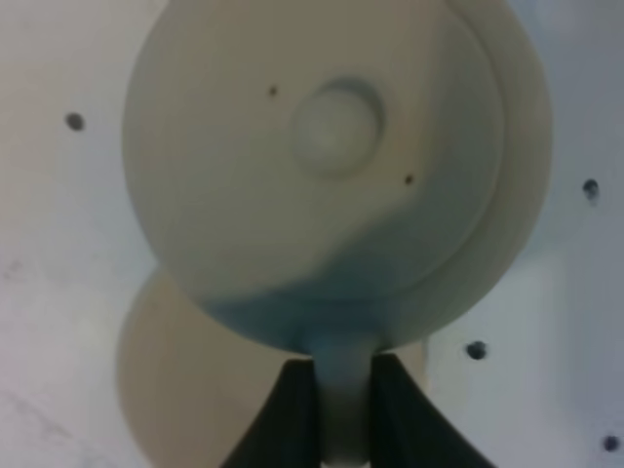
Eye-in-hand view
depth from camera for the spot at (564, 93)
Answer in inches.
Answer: Approximately 8.6 in
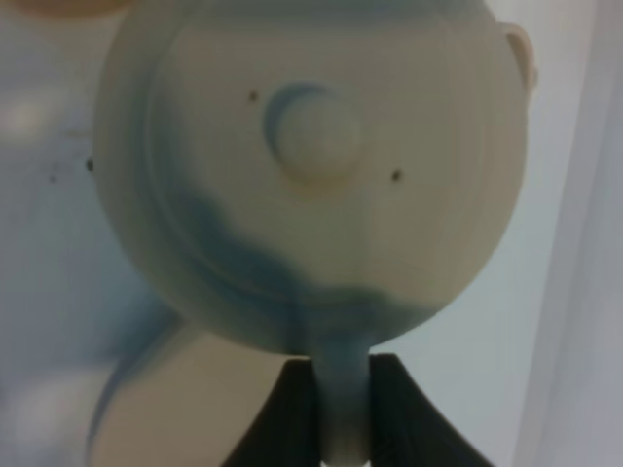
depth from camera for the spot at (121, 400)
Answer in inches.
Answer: Approximately 7.5 in
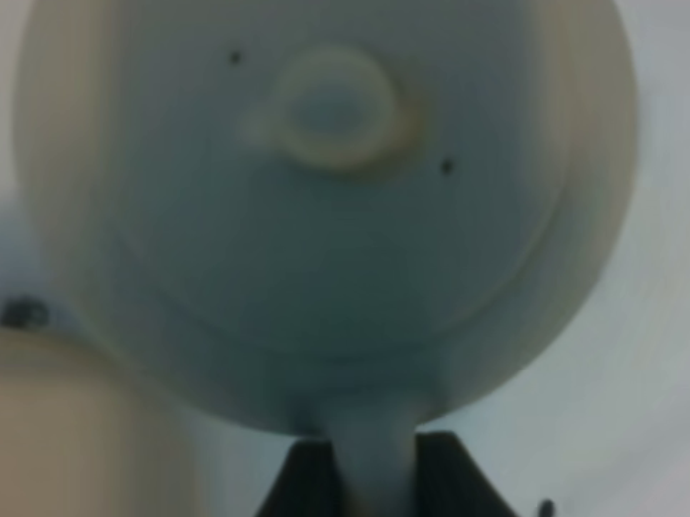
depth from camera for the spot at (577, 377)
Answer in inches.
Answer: Approximately 10.2 in
